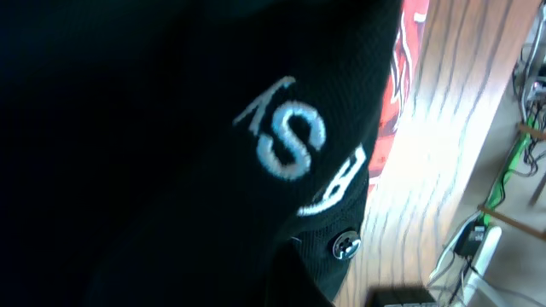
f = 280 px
[request] What's the distance to the spot at 487,209 from the camera position?
[reply] About 137 cm.
[request] Looking at this photo, what's the depth of the spot at 427,170?
[reply] About 24 cm.
[request] Depth estimate for the spot at 523,78, please.
[reply] About 117 cm.
[request] The spot at 502,159 nearer to the lens than the spot at 392,224? Reply YES or NO.
[reply] NO.
[request] is the spot at 432,118 further away than 10 cm from cam
Reply YES or NO.
[reply] YES.
[request] The spot at 399,163 — depth?
[reply] About 23 cm.
